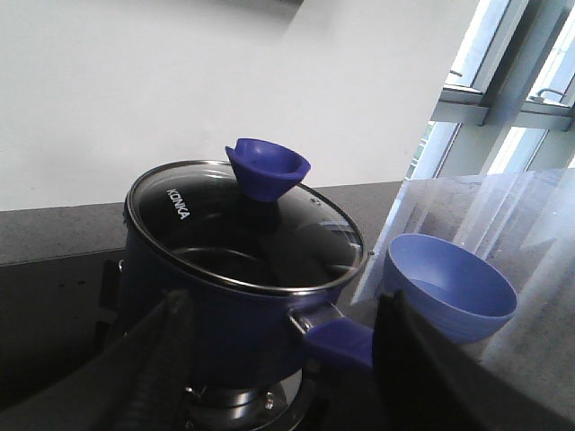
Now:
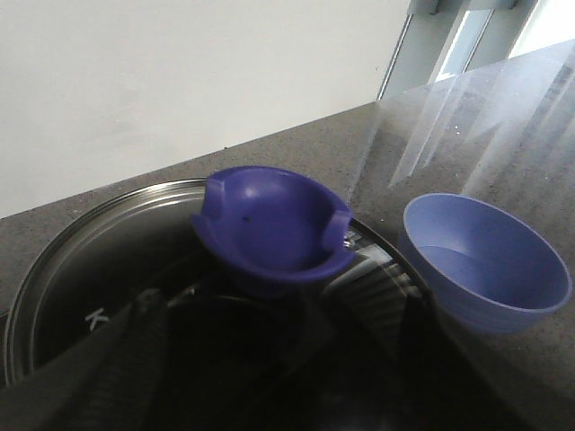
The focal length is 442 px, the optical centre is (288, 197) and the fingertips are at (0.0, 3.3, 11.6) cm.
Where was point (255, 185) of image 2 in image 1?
[262, 148]
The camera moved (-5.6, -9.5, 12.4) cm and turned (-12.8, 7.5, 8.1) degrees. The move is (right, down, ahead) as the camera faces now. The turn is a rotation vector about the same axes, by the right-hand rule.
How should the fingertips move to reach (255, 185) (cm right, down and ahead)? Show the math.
Same point in image 1: (262, 148)
Lens distortion: small
Without the rotation = (262, 148) rotated by (12.8, -7.5, -8.1) degrees = (186, 51)
Parallax in y = 51 − 185 = -134 px
Pixels from centre = 51 − 197 = -146 px
Depth = (focal length × move down − pixels from centre × move ahead) / parallax = (442 × (-9.5) − (-146) × 12.4) / (-134) = (-4199 − (-1810.4)) / (-134) = -2388.6 / (-134) = 17.8 cm
Right of the camera = (x − centre x) × depth / focal length = (255 − 288) × 17.8 / 442 = -1.3 cm
Down from the camera = (y − centre y) × depth / focal length = (185 − 197) × 17.8 / 442 = -0.5 cm
Offset = (right, down, depth) − fingertips = (-1.3, -0.5, 17.8) − (0.0, 3.3, 11.6) = (-1.3, -3.8, 6.2) cm
If I closed now, would that point be between the fingertips? no
